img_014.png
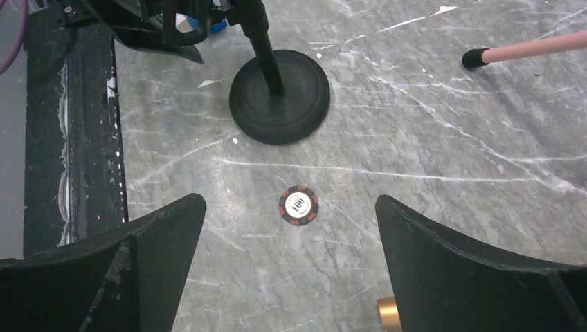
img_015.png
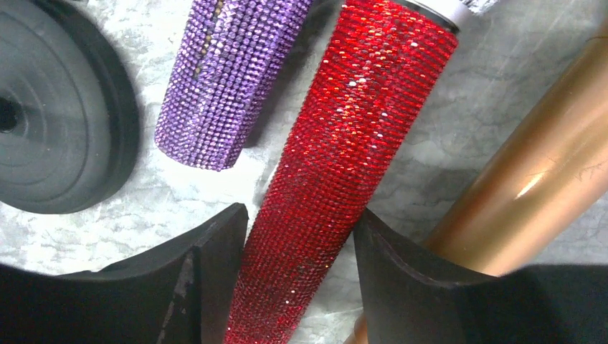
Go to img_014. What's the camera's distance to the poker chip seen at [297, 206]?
The estimated depth of the poker chip seen at [297, 206] from the camera is 305 mm.
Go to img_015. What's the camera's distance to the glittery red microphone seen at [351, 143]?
In camera coordinates, the glittery red microphone seen at [351, 143] has a depth of 99 mm.
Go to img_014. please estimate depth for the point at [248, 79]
The point at [248, 79] appears at a camera distance of 341 mm.
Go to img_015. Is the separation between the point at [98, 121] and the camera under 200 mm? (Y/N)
Y
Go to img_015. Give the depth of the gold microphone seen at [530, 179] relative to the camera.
Seen from the camera, the gold microphone seen at [530, 179] lies at a depth of 102 mm.
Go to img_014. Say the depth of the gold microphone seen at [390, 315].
Measured from the camera, the gold microphone seen at [390, 315] is 247 mm away.
